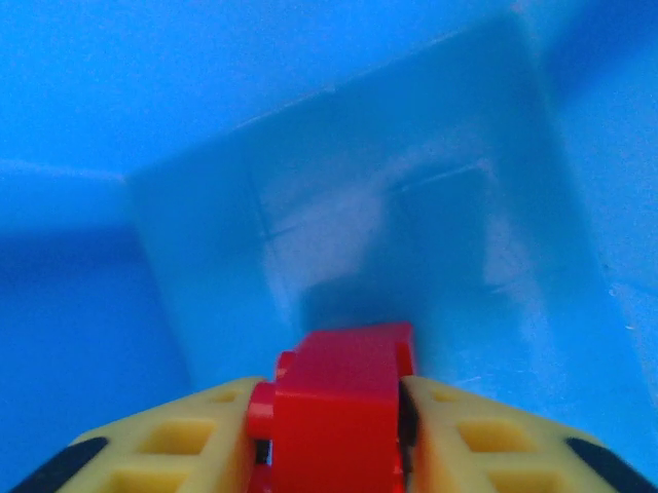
does the gripper's pointing line pass within 0.019 meters of the translucent blue plastic bin @ (x=391, y=227)
a) Yes
b) No
-> b
How far must the jaws travel forward to reach the level of the translucent blue plastic bin @ (x=391, y=227)?
a) 0.019 meters
b) 0.055 meters
c) 0.033 meters
-> c
